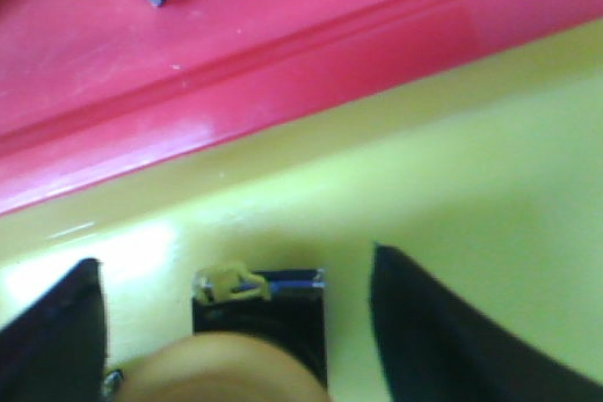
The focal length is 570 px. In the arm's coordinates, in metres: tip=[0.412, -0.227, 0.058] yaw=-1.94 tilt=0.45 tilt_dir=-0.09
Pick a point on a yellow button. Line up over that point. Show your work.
Yellow button: pixel (226, 386)
Where the gripper would land: (247, 297)
Gap right in the image ≈ 0.000 m
Gap up in the image ≈ -0.006 m
Image right, in the arm's axes = (cos(yaw), sin(yaw)) = (cos(-1.94), sin(-1.94)) = (-0.361, -0.933)
Image up, in the arm's axes = (-sin(yaw), cos(yaw)) = (0.933, -0.361)
Move = gap right · image right + gap up · image up = 0.000 · (-0.361, -0.933) + (-0.006) · (0.933, -0.361) = (-0.006, 0.002) m
Goal = tip + move = (0.412, -0.227) + (-0.006, 0.002) = (0.406, -0.225) m
Distance to move = √((-0.006)² + 0.002²) = 0.006 m
Already lined up (within 0.02 m)? 0.006 < 0.02, so yes
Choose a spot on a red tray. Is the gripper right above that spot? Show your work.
Red tray: pixel (86, 56)
Where the gripper would land: (247, 297)
Gap right in the image ≈ -0.049 m
Gap up in the image ≈ 0.060 m
Image right, in the arm's axes = (cos(yaw), sin(yaw)) = (cos(-1.94), sin(-1.94)) = (-0.361, -0.933)
Image up, in the arm's axes = (-sin(yaw), cos(yaw)) = (0.933, -0.361)
Move = gap right · image right + gap up · image up = -0.049 · (-0.361, -0.933) + 0.060 · (0.933, -0.361) = (0.074, 0.024) m
Goal = tip + move = (0.412, -0.227) + (0.074, 0.024) = (0.486, -0.203) m
Distance to move = √(0.074² + 0.024²) = 0.078 m
Lined up (within 0.02 m)? 0.078 ≥ 0.02, so no
